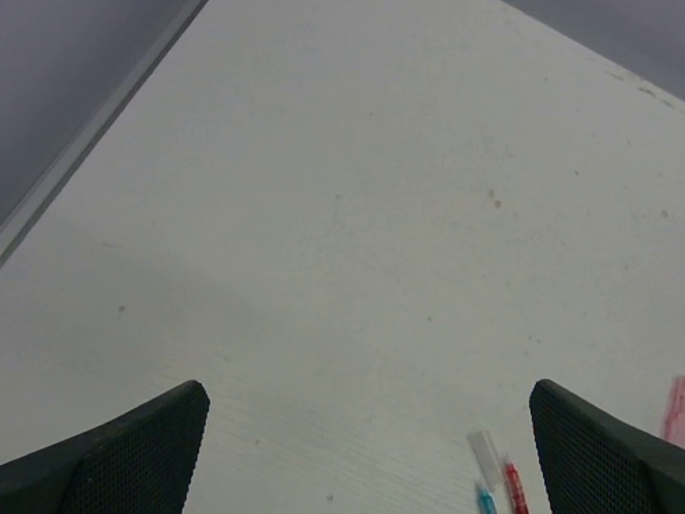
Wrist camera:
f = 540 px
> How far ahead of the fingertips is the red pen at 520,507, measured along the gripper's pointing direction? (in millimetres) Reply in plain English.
In the gripper's forward direction, the gap from the tips to the red pen at 520,507 measures 84 millimetres.
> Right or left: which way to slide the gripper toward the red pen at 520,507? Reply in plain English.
Horizontally, the red pen at 520,507 is offset from the gripper to the right.
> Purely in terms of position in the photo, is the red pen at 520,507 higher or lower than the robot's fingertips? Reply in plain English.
In the photo, the red pen at 520,507 appears lower than the robot's fingertips.
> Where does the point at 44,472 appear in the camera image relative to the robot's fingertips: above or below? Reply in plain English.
The point at 44,472 appears below the robot's fingertips in the camera image.
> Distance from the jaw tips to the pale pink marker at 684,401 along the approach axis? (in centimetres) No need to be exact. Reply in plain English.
The approach depth from the fingertips to the pale pink marker at 684,401 is about 18 centimetres.
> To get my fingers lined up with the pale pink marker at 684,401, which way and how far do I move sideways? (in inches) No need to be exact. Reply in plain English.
The horizontal offset in the image from the tool tip to the pale pink marker at 684,401 is 10 inches right.
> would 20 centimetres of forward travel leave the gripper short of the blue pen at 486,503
no
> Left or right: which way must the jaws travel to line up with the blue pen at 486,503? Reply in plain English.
Compared with the jaws, the blue pen at 486,503 is off to the right.
